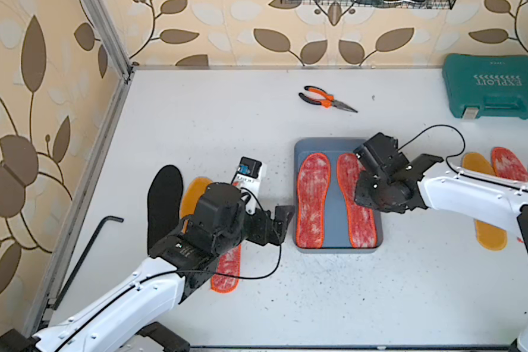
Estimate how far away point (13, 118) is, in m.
0.813
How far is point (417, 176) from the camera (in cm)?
66.5
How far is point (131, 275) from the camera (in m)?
0.558
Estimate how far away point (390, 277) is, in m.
0.869
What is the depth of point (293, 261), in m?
0.887
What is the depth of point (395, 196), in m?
0.688
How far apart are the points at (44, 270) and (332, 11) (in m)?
0.881
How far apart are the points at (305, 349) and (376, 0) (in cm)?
68.2
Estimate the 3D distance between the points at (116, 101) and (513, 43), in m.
1.112
